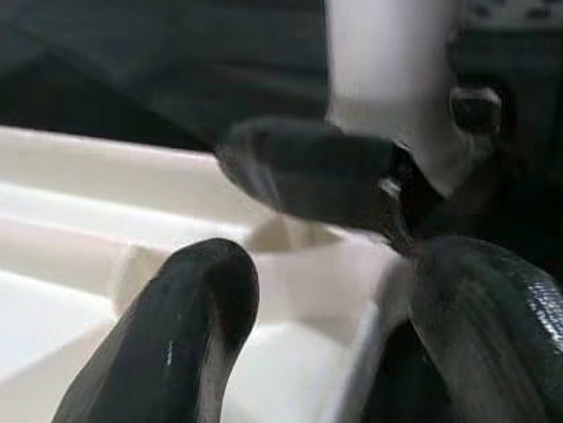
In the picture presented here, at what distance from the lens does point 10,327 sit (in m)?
0.204

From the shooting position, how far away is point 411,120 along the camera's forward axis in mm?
156

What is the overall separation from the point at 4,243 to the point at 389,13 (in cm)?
17.4

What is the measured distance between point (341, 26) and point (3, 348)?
15.6cm

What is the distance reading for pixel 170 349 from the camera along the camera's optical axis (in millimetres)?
64

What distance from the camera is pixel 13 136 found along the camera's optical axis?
0.231m

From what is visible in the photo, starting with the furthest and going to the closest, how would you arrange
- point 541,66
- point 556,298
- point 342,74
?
point 342,74 > point 541,66 > point 556,298

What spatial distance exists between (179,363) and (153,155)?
0.159m

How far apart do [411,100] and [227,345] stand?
0.097 metres

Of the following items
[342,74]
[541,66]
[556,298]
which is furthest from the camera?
[342,74]

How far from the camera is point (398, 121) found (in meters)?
0.157

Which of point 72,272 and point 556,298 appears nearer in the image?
point 556,298

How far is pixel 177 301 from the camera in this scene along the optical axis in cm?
7.2

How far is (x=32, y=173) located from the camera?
9.47 inches

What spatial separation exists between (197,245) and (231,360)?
0.063ft

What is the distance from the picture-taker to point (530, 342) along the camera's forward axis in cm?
6.3

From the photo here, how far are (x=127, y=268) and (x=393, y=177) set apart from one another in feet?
0.364

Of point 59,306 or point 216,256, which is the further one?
point 59,306

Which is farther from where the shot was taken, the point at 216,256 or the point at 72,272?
the point at 72,272

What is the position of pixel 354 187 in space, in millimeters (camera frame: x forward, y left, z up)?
(144, -19, 6)

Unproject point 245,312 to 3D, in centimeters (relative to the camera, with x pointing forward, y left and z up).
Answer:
(9.1, 0.6, -1.6)

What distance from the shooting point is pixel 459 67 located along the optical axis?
14.3cm

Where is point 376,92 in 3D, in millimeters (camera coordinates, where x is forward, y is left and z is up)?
(158, -27, 33)
